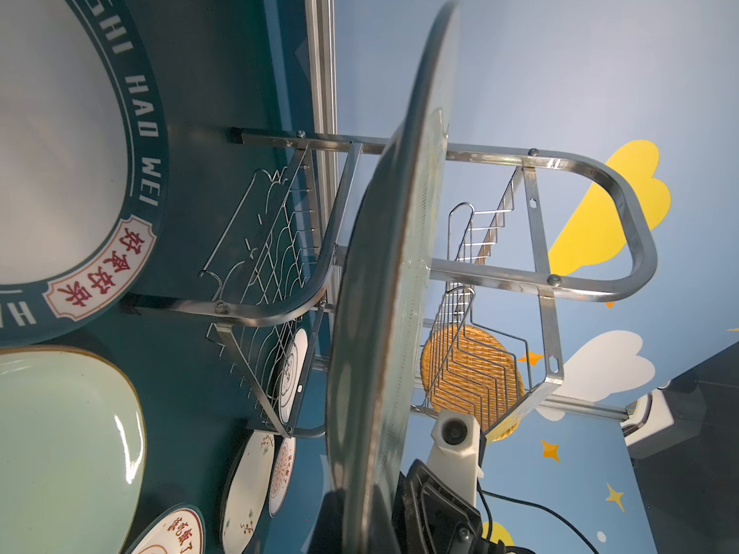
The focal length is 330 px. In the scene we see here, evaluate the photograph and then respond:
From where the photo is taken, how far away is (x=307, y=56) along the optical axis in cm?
43.6

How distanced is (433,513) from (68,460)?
24.4 cm

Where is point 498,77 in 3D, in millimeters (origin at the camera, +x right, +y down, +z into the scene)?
(163, -237, 454)

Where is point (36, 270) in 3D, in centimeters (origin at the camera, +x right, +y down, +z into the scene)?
(-17.8, -0.3, 16.5)

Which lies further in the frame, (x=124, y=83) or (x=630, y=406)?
(x=630, y=406)

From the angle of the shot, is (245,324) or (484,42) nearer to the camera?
(245,324)

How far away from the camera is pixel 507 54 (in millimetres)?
437

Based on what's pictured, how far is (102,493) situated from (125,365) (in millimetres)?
84

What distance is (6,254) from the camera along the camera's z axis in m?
0.15

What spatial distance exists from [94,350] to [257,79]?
334mm

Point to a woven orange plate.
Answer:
(471, 376)

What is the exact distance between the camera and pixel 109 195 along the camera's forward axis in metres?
0.21

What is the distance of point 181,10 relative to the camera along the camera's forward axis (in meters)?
0.27

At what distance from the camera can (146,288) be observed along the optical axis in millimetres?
255

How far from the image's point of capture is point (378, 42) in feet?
1.44

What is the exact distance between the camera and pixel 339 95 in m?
0.48

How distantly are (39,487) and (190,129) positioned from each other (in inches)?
10.53
